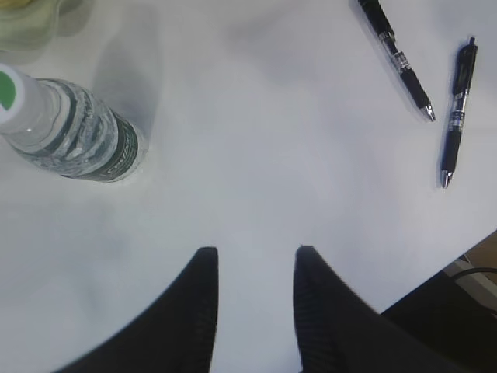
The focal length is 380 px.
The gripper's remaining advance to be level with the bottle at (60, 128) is 11.7cm.
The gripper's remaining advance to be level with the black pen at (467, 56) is 28.3cm.
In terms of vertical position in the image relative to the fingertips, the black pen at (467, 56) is further up.
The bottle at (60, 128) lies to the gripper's left.
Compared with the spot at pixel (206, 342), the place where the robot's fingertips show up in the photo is higher.
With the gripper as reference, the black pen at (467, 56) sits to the right.
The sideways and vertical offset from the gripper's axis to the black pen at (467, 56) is 20.3cm right and 4.4cm up.
